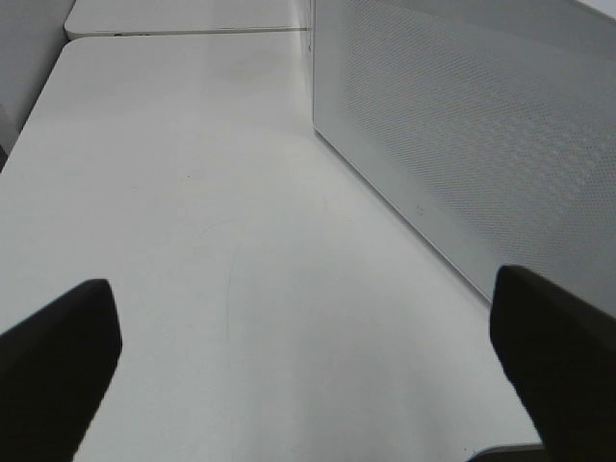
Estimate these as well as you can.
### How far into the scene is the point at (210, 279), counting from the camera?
Maybe 42 cm.

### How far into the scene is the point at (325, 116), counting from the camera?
Maybe 50 cm.

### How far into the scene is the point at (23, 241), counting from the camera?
Maybe 45 cm.

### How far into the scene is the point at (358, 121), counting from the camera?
Maybe 45 cm.

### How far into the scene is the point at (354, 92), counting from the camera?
Maybe 43 cm.

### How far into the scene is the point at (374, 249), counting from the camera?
Maybe 44 cm.

